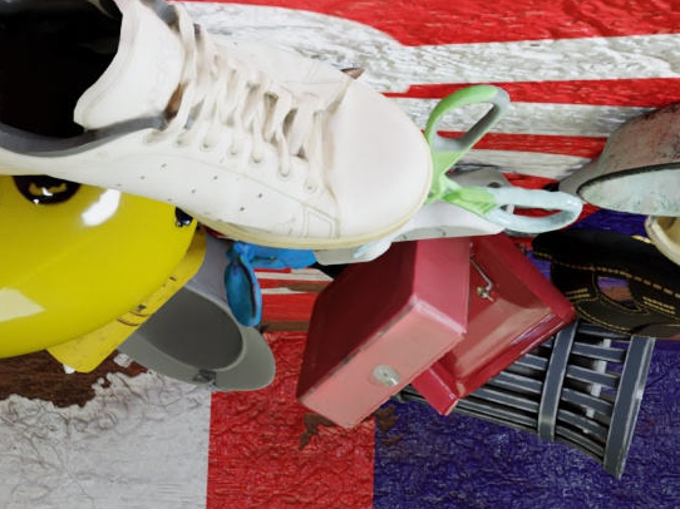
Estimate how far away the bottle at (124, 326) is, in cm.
91.6
